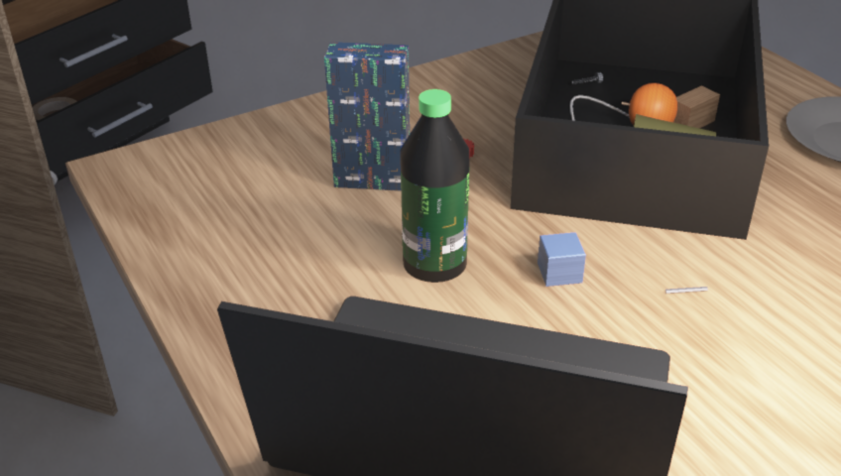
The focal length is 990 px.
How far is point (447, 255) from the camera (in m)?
1.003
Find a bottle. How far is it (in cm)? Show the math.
Pixel: (434, 193)
Edges: (401, 185), (468, 185)
Span in the image = 468 - 401 = 67 px
Real span: about 6.6 cm
Distance = focal length * real span / span in the image = 990 * 6.6 / 67 = 97.5 cm
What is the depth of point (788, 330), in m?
0.959
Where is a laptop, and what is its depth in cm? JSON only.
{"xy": [448, 395], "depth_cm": 68.5}
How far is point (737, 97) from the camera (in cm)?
129.2
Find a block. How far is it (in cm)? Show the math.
Pixel: (561, 259)
Edges: (559, 234), (564, 284)
Span in the image = sqrt((564 - 559)^2 + (284 - 234)^2) = 50 px
Real span: about 5.1 cm
Distance = focal length * real span / span in the image = 990 * 5.1 / 50 = 101.0 cm
